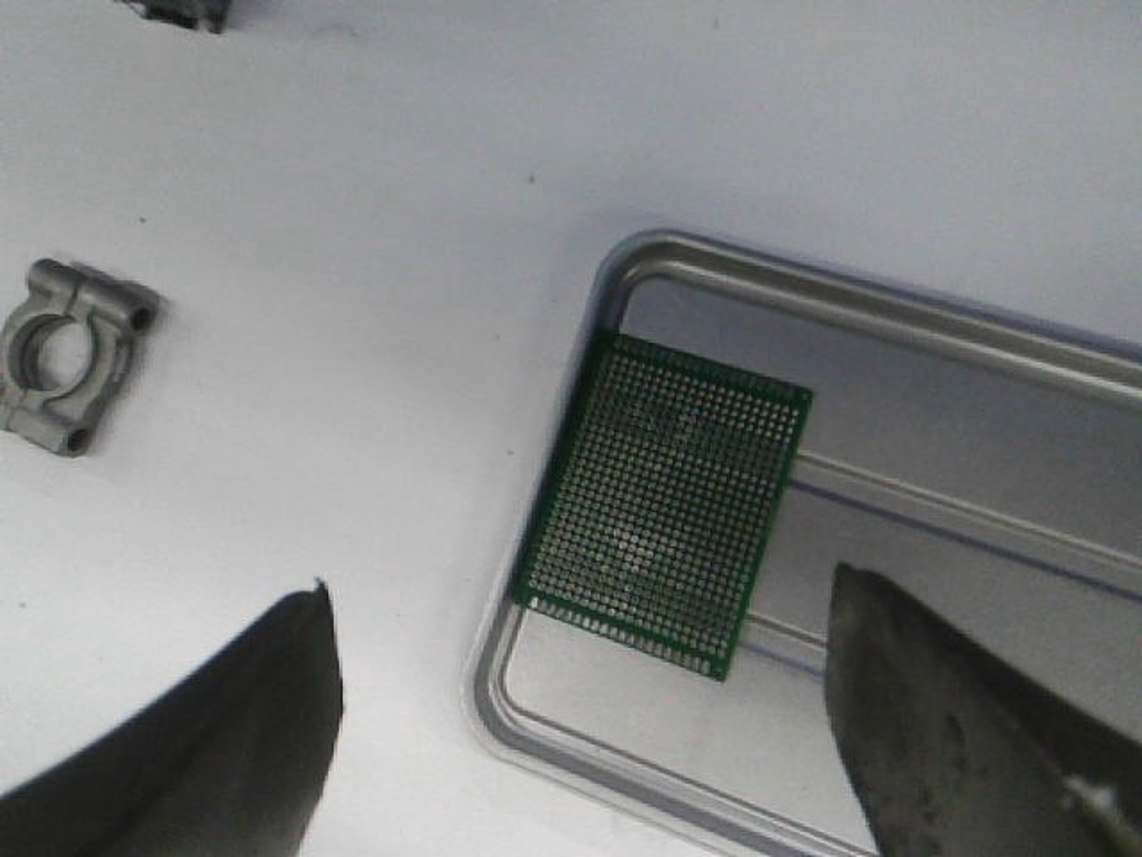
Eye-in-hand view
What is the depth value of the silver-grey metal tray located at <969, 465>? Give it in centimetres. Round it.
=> 23cm.
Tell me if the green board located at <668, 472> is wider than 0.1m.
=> No.
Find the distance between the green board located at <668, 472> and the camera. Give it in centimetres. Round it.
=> 24cm.
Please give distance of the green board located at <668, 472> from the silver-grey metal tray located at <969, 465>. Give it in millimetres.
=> 78mm.
